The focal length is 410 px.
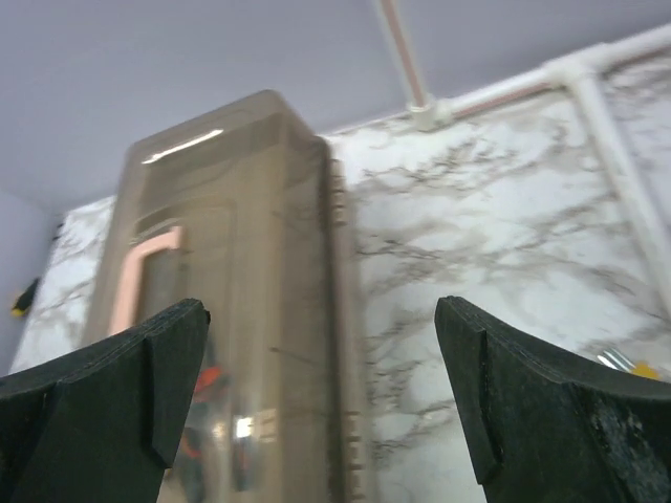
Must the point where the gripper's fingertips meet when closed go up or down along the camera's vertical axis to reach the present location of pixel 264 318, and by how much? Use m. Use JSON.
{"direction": "down", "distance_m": 0.027}

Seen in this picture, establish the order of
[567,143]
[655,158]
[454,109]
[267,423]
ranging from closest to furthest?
[267,423] < [655,158] < [567,143] < [454,109]

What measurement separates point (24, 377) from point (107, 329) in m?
0.291

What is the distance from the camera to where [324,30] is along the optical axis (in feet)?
1.604

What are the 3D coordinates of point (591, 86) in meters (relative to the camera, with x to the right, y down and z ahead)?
(0.289, -0.191, 0.465)

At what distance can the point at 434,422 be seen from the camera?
40.9 cm

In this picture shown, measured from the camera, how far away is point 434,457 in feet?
1.300

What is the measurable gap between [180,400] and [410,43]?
44.6cm

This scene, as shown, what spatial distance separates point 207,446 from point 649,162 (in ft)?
1.644

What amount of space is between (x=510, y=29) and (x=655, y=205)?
26.2cm

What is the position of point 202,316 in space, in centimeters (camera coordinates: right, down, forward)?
(-4.8, 2.3, 14.7)

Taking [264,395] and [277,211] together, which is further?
[277,211]

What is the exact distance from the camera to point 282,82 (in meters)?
0.559

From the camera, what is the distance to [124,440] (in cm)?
9.2

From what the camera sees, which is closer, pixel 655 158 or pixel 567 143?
pixel 655 158

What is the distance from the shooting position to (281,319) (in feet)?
1.003

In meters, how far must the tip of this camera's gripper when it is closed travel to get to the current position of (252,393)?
0.166

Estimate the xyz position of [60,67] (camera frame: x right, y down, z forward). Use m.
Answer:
(-0.366, -0.245, 0.535)

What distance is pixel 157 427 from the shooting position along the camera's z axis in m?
0.108

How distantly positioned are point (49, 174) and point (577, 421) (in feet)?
2.966

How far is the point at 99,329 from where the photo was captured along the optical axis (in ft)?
1.130

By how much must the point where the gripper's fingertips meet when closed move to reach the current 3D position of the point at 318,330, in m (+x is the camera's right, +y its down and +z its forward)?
(-0.011, 0.046, 0.201)

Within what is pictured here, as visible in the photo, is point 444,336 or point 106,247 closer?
point 444,336

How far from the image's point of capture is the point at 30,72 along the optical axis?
0.544 meters

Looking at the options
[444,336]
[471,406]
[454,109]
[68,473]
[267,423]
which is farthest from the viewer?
[454,109]

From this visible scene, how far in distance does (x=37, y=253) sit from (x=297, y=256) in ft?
2.476

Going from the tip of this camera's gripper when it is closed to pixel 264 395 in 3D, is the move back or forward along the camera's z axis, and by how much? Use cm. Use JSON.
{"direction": "forward", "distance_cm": 13.5}
